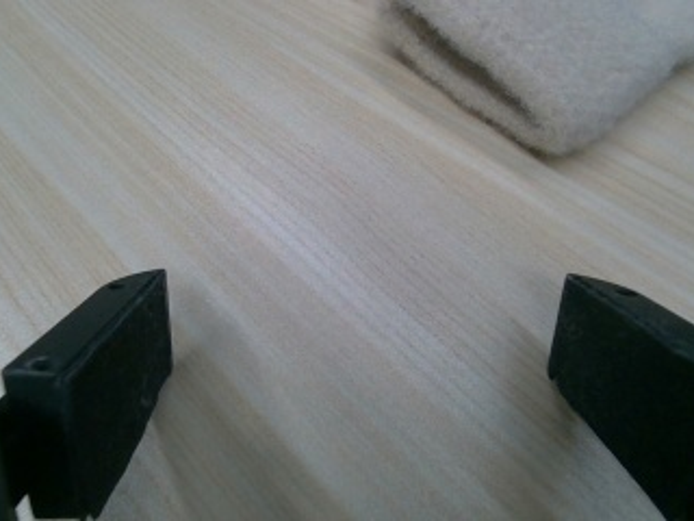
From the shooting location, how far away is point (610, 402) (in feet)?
0.24

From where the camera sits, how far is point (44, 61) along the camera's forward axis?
5.62 inches

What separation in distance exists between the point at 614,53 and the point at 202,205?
0.396 feet

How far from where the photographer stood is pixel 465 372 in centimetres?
10.3

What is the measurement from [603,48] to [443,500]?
0.12m

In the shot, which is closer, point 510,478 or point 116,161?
point 510,478

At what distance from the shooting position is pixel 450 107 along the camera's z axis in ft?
0.46

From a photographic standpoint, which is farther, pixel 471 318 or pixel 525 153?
pixel 525 153

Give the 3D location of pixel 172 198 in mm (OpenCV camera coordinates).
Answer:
(-46, -16, 120)

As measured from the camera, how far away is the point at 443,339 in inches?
4.19

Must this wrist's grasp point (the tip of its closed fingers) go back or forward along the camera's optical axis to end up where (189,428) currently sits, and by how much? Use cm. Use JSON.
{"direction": "back", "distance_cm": 1.9}

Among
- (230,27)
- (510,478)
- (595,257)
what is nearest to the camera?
(510,478)

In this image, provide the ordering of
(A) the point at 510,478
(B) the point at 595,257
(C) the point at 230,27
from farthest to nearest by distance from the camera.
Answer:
1. (C) the point at 230,27
2. (B) the point at 595,257
3. (A) the point at 510,478

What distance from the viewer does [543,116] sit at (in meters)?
0.13

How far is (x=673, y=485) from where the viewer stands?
6.4cm

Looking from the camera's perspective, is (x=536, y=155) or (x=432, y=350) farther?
(x=536, y=155)

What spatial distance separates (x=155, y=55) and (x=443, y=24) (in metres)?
0.09

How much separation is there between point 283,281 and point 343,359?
2.3 cm

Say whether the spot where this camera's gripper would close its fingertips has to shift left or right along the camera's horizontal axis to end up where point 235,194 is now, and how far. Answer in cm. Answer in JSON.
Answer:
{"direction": "left", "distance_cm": 3.0}

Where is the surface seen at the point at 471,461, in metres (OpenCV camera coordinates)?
(0.024, 0.040, 0.095)

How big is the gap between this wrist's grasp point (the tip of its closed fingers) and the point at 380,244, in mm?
14

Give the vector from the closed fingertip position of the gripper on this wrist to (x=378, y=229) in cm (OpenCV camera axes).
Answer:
(0.7, -1.4, 0.7)

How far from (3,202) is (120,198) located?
0.101 feet

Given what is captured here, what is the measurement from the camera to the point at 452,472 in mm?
93

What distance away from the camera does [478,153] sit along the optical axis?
5.25 inches

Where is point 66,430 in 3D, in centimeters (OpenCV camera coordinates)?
(-3.4, 2.0, 5.4)
